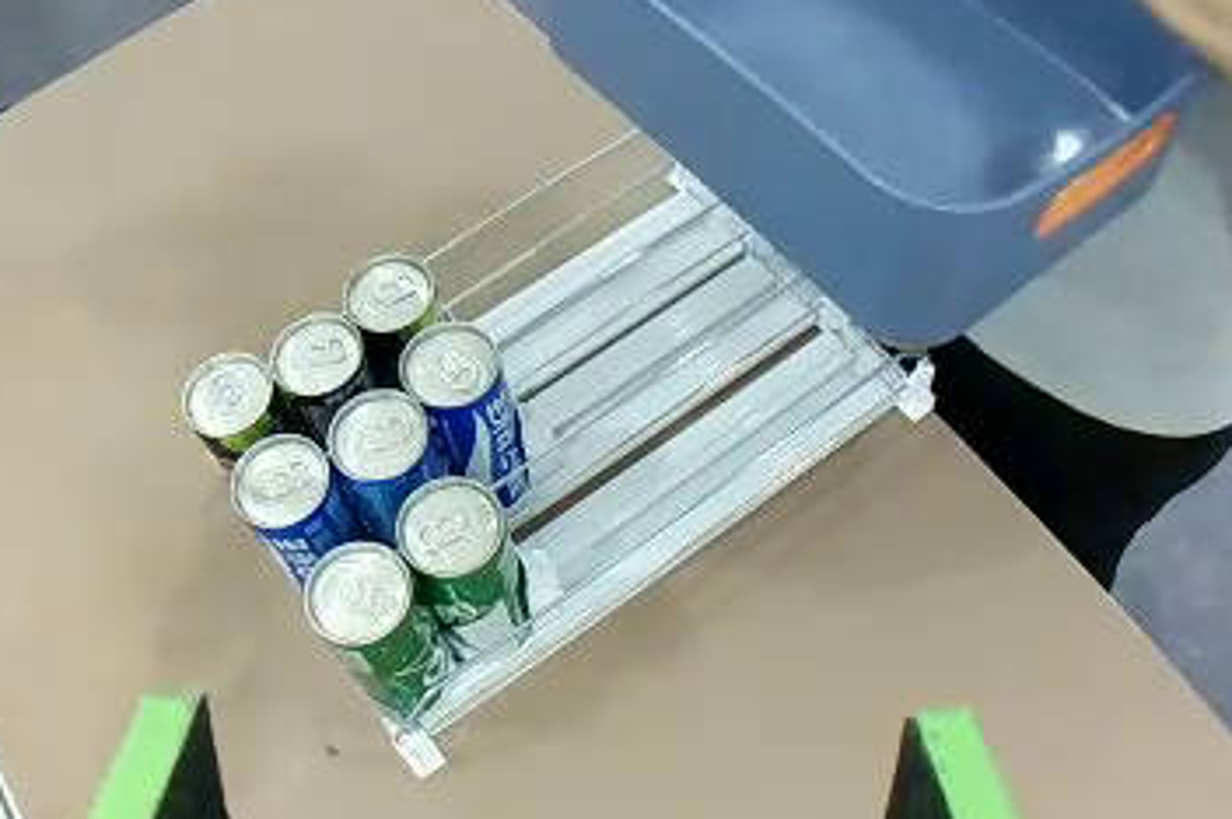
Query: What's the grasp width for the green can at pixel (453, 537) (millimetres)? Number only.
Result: 49
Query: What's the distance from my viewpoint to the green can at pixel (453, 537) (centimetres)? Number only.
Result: 59.2
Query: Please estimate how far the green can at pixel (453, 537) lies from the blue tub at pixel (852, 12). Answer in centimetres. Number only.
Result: 32.5
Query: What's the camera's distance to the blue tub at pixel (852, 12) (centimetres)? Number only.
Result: 59.7
